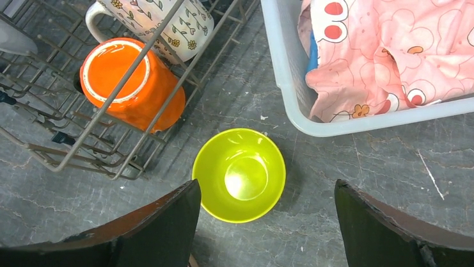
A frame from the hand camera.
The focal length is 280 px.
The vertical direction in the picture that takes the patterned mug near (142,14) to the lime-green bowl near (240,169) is down.
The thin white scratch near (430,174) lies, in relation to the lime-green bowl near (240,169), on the right side of it in the image.
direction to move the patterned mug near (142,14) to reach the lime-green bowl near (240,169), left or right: right
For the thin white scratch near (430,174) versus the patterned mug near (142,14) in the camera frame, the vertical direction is down.
